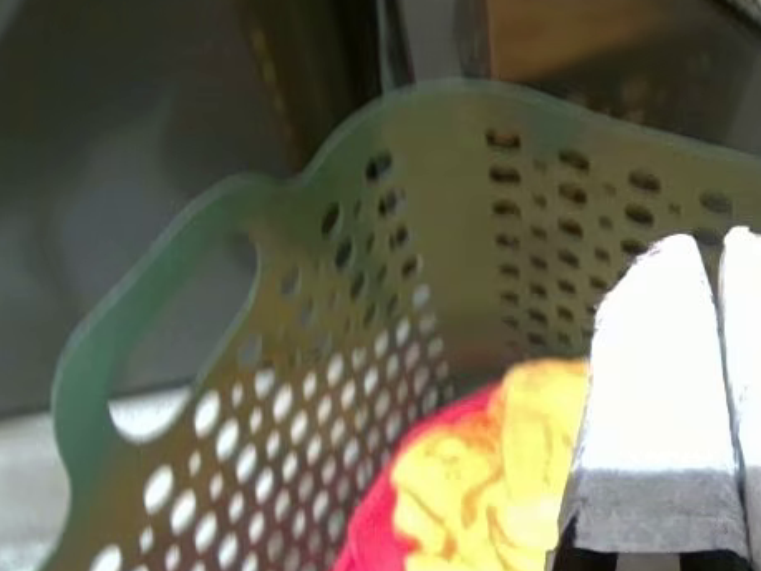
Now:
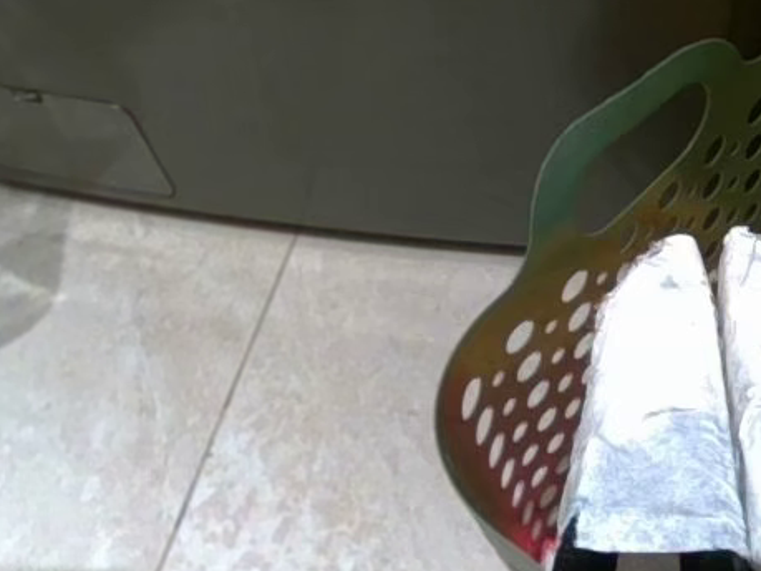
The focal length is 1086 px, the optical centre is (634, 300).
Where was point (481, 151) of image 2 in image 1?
[64, 308]
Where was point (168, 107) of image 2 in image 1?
out of view
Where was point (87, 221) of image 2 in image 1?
out of view
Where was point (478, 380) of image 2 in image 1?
out of view
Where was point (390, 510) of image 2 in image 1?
out of view
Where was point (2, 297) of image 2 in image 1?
out of view
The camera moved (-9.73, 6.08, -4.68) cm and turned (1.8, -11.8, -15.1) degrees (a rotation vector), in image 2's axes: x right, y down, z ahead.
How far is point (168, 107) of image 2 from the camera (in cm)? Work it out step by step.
Same point in image 1: out of view, so can't triangulate
Estimated depth ~ 78.0 cm
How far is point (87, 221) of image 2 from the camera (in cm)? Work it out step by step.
Same point in image 1: out of view, so can't triangulate
Estimated depth ~ 91.3 cm
